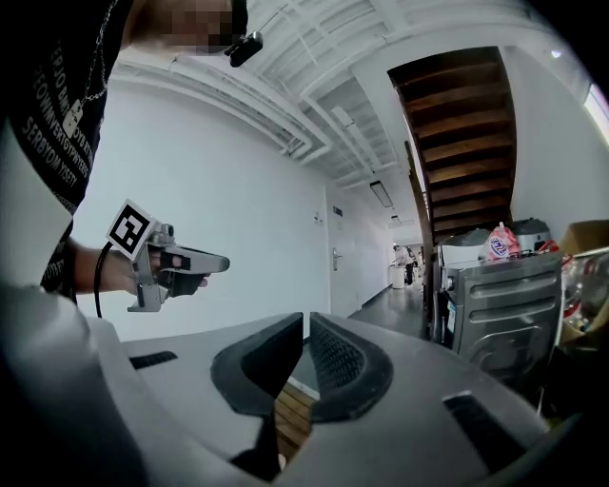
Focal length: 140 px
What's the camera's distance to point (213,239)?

0.947 meters

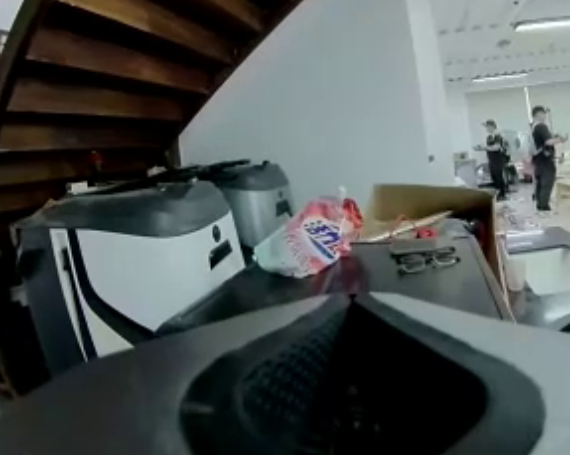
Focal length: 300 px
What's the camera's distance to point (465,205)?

1.176 meters

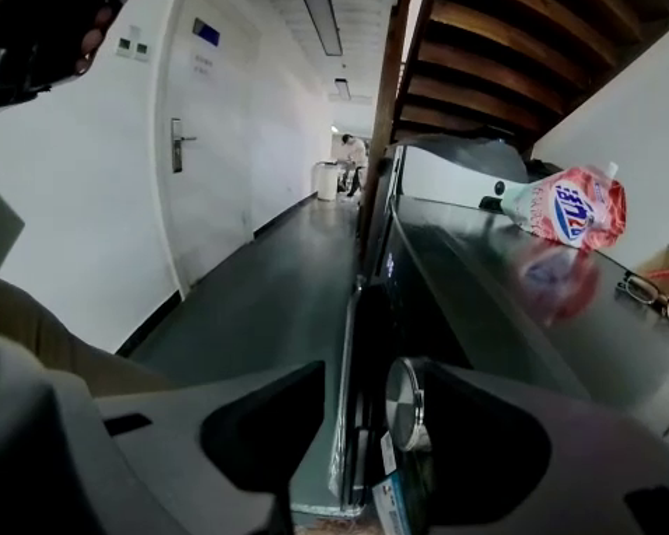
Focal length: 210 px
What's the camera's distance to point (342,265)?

1.975 meters

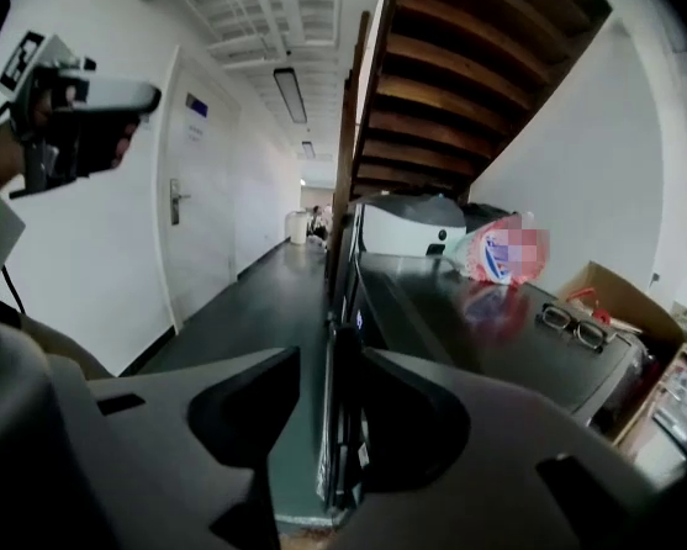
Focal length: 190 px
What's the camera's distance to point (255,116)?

1.880 meters

